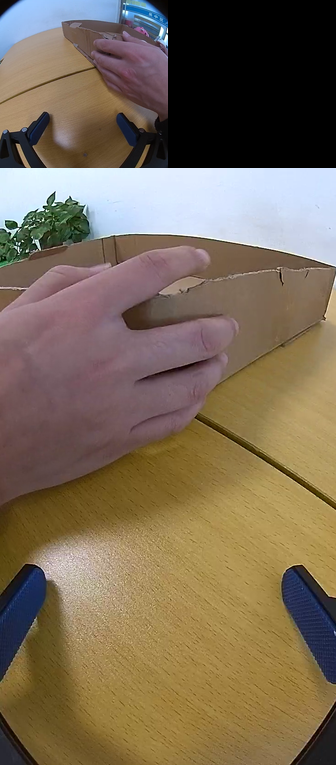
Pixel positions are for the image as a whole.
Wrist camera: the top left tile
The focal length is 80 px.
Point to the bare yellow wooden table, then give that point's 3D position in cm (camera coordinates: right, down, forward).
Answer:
(46, 62), at (-11.4, -6.7, 21.5)

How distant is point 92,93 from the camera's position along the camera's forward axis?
14.9cm

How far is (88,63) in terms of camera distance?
0.209 m

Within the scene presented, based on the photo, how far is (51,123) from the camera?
11.1cm

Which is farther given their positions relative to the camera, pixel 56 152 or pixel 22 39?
pixel 22 39

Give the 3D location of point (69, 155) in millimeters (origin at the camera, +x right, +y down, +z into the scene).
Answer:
(-21, 103, 79)

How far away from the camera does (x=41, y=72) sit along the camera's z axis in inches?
7.36

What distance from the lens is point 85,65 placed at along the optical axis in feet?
0.664

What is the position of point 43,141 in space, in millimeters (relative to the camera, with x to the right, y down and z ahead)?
(-66, 90, 90)

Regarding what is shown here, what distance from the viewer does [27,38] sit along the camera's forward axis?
51.1cm

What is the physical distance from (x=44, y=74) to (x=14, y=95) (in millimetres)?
98

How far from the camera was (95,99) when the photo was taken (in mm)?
141

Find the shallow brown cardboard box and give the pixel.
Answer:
(82,34)

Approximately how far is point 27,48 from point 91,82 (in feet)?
1.316

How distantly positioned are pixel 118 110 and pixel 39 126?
12.7 centimetres

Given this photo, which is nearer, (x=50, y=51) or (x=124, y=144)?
(x=124, y=144)

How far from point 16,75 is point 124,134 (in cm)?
30.1

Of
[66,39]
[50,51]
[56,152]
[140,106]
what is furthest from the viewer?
[66,39]

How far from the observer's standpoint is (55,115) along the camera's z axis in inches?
4.72
